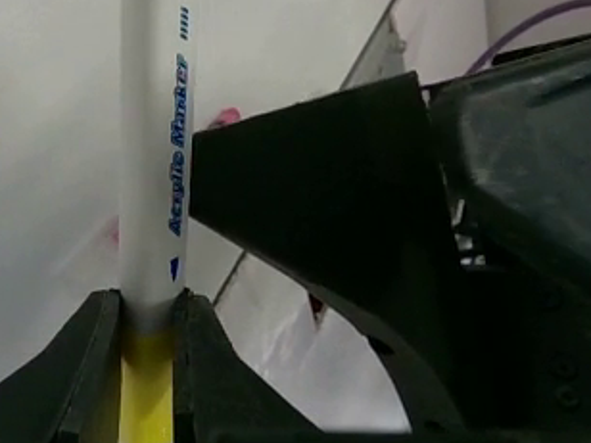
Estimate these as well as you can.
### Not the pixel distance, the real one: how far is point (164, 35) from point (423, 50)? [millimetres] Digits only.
560

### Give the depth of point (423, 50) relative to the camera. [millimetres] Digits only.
650

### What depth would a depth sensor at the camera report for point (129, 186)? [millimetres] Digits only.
127

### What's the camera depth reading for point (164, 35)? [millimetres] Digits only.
116

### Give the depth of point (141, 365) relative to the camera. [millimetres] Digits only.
140

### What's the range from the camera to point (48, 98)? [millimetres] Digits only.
290

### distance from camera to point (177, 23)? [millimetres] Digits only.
116

